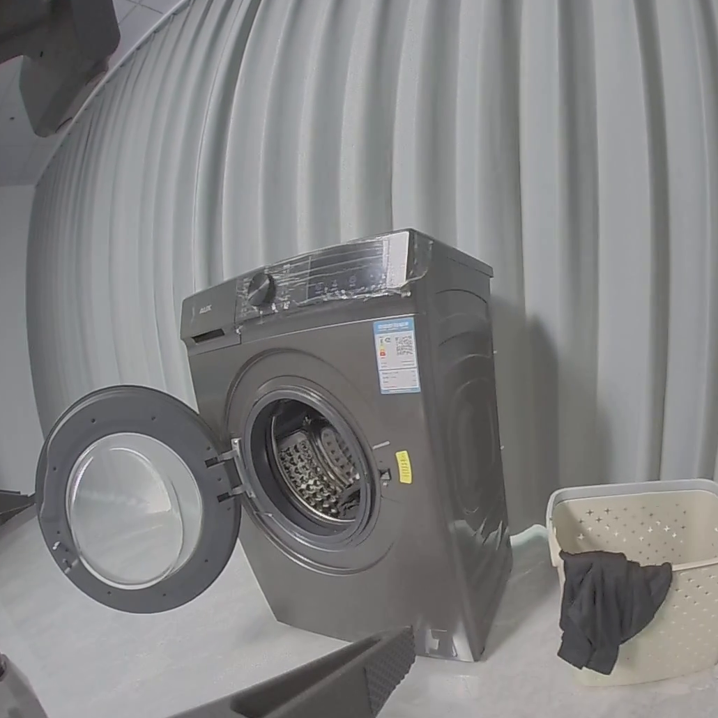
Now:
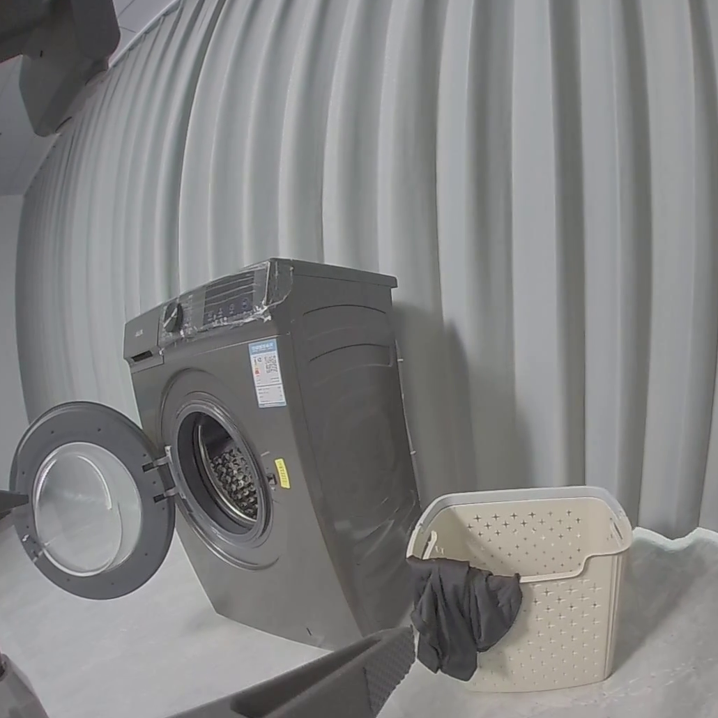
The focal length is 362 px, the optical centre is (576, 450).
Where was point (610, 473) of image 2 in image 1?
[691, 469]
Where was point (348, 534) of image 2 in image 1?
[463, 533]
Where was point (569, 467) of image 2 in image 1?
[650, 463]
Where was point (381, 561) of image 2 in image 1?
[483, 559]
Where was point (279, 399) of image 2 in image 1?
[411, 384]
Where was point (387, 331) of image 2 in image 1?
[486, 321]
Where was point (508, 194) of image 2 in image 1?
[596, 192]
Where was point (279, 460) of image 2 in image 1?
[401, 452]
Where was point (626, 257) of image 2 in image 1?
[714, 262]
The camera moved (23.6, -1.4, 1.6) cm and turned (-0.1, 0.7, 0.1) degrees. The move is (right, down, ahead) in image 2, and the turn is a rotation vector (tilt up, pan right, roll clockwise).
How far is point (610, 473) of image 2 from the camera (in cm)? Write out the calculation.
In image 1: (691, 469)
Lens distortion: small
Corrected for the turn = (691, 469) rotated by (0.1, -0.7, -0.1) degrees = (686, 468)
Shift in x = 686 - 610 = 76 px
Pixels from centre = 686 - 576 = 110 px
Depth = (focal length × move right - pixels from centre × move ahead) / shift = (362 × 23.6 - 110 × 1.6) / 76 = (8543.2 - 176) / 76 = 8367.2 / 76 = 110.1 cm
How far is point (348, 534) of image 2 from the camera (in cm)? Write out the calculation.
In image 1: (463, 533)
Lens distortion: too large to triangulate
Depth by eye ≈ 64.3 cm
